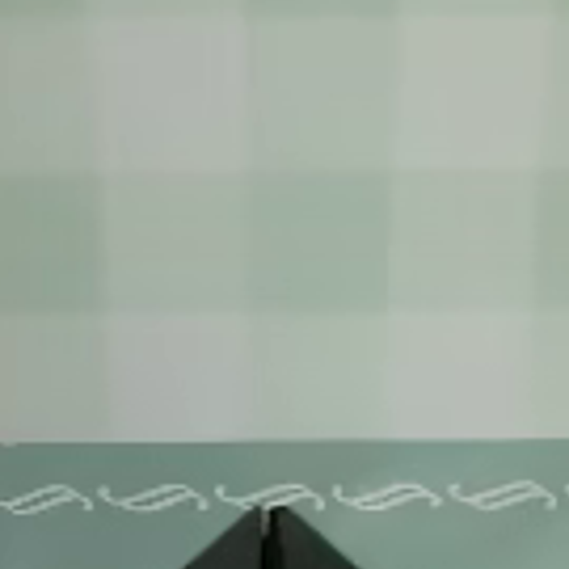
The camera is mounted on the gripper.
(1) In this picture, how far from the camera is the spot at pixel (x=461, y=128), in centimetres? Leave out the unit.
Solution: 28.1
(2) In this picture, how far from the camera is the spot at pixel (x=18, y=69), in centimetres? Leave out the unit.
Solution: 27.3
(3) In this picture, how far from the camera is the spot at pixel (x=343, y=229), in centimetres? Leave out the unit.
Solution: 28.8
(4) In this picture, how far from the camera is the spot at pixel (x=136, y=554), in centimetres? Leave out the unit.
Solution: 31.4
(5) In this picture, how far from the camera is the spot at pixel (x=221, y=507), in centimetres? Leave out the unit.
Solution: 31.1
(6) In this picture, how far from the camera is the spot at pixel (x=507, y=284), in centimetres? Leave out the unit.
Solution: 29.4
